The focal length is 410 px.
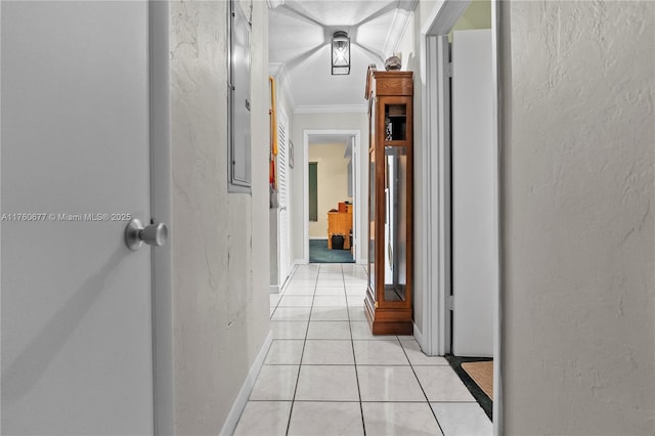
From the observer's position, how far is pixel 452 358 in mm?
2422

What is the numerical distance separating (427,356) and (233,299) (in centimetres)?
135

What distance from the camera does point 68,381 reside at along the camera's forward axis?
63cm

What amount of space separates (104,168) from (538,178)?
1.05m

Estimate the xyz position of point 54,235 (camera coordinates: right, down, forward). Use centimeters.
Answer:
(-41, 3, 62)

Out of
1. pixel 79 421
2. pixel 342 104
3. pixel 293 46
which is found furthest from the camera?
pixel 342 104

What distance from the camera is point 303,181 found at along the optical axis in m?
6.15

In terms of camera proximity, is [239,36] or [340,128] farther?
[340,128]

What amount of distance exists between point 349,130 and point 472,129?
12.9 ft

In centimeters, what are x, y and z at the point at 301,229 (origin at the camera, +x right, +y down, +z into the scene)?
(-40, 18, 626)

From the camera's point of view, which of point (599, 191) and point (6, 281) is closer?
point (6, 281)

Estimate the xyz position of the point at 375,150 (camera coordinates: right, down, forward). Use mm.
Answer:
(342, -481, 2926)

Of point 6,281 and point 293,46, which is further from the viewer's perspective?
point 293,46

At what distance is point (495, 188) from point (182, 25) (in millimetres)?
1109

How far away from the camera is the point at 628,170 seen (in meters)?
0.79

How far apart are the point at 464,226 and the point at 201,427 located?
69.4 inches

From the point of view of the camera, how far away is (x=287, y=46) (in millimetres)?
3910

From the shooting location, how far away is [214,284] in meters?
1.44

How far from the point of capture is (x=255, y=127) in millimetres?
2258

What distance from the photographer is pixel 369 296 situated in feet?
10.8

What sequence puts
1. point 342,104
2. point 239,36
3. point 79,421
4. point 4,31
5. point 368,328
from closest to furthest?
point 4,31 → point 79,421 → point 239,36 → point 368,328 → point 342,104

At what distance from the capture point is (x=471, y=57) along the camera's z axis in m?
2.41

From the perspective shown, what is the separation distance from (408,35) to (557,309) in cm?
262
